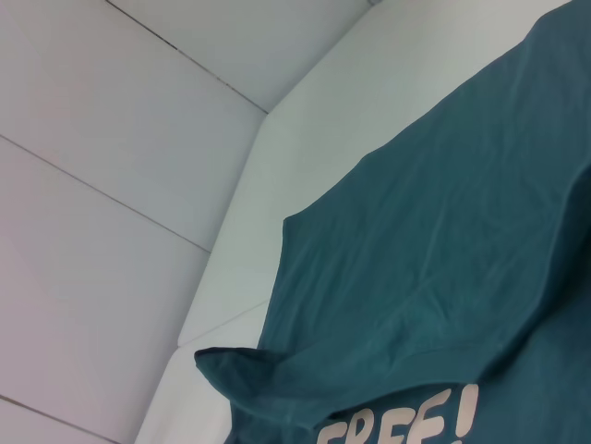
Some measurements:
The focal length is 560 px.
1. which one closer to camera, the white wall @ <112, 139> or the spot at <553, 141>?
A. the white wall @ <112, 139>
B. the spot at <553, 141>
B
